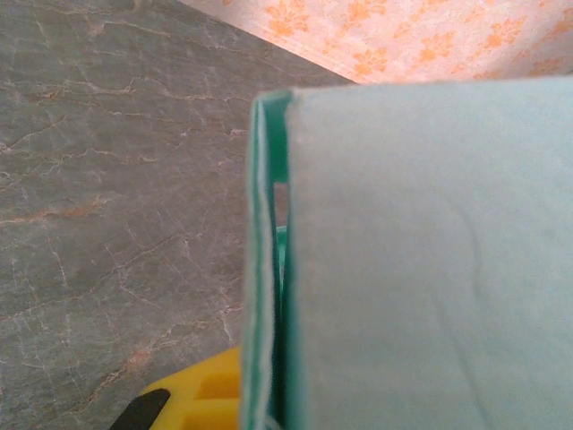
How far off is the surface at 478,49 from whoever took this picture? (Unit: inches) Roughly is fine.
20 in
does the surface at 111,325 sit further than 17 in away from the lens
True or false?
false
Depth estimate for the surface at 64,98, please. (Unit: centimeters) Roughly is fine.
25 cm
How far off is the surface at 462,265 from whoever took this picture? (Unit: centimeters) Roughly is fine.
7 cm
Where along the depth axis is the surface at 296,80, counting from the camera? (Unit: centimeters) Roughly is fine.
43 cm
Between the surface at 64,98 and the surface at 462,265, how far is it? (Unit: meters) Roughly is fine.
0.28 m
